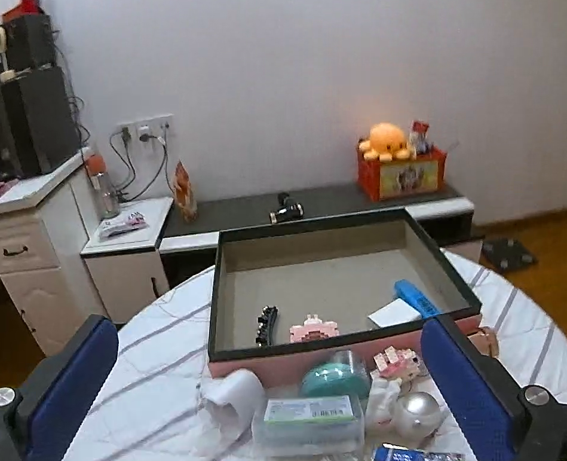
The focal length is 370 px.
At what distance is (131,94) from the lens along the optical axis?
1.30 meters

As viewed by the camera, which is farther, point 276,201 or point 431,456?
point 276,201

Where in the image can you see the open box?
(226, 297)

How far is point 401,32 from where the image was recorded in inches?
50.86

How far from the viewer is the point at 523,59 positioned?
1365 millimetres

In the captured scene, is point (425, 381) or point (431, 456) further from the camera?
point (425, 381)

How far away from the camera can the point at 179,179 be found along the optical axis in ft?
4.31

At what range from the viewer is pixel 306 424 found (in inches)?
10.24

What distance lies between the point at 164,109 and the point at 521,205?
1.88m

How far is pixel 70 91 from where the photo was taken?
124.8cm

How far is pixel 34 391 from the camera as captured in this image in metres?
0.07

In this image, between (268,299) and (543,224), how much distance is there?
6.784 feet

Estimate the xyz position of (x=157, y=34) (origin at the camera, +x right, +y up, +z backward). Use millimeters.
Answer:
(-476, 741, -1202)

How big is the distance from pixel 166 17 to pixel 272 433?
1.40 meters

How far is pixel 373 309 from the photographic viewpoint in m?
0.43

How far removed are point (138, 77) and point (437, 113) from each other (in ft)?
4.15

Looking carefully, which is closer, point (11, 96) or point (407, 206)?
point (11, 96)

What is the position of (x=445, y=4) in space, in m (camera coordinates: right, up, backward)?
(0.703, 0.941, -1.237)
